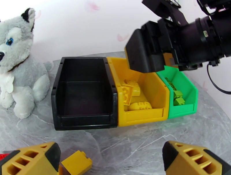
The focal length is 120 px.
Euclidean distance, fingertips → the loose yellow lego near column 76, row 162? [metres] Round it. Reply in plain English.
Straight-line range from the fingertips to the loose yellow lego near column 76, row 162: 0.11 m.
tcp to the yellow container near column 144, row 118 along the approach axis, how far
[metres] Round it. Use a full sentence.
Counting only the direction the gripper points, the yellow container near column 144, row 118 is ahead of the jaw tips by 0.13 m.
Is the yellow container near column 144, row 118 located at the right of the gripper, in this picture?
yes
